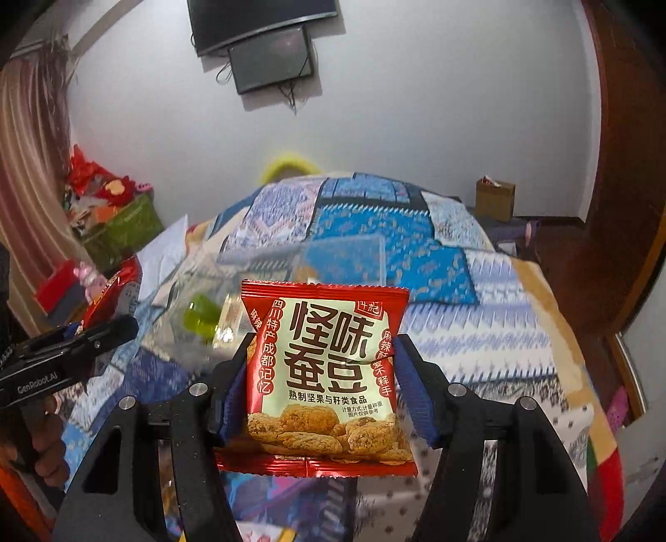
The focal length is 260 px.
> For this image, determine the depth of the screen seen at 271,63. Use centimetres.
87.3 centimetres
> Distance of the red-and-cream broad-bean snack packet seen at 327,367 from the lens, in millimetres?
98 millimetres
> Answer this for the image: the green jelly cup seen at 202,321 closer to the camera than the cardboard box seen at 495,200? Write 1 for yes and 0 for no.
1
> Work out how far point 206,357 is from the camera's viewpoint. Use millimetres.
237 millimetres
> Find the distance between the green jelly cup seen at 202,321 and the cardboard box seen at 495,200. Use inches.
50.1 inches
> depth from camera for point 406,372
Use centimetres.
9.1 centimetres
